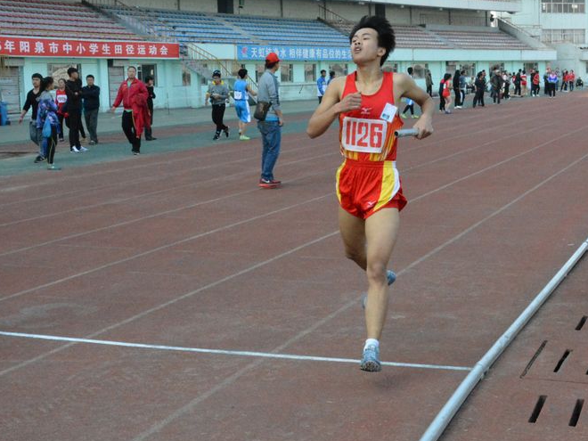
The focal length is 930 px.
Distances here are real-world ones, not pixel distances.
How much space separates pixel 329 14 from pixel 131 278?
2061 inches

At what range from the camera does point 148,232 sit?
1081 cm

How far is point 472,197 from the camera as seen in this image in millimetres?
12967

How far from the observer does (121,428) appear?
4719 mm

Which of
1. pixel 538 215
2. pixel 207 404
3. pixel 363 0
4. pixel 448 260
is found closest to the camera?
pixel 207 404

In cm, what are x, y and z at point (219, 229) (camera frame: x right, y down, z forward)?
(-86, 10, 1086)

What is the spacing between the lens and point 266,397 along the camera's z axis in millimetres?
5110

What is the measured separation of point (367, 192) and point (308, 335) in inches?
50.4

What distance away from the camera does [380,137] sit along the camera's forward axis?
554cm

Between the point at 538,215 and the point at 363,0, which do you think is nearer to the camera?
the point at 538,215

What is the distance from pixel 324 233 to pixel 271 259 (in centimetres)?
150

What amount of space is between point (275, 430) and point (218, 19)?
4594 cm

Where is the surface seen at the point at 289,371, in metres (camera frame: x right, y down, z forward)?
(-0.03, 0.90, 5.56)

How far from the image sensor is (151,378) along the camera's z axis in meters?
5.52

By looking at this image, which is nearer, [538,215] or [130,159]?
[538,215]

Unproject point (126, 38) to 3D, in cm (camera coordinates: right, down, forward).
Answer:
(-712, -776, 3988)

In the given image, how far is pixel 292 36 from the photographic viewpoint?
5119 centimetres

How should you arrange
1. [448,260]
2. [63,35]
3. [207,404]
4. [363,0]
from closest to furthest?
1. [207,404]
2. [448,260]
3. [63,35]
4. [363,0]

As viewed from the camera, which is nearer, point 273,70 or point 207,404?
point 207,404

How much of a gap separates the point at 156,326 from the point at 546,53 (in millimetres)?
69888

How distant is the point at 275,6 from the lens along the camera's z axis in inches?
2165

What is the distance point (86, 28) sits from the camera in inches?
1542

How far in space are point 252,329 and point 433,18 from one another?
6408 centimetres
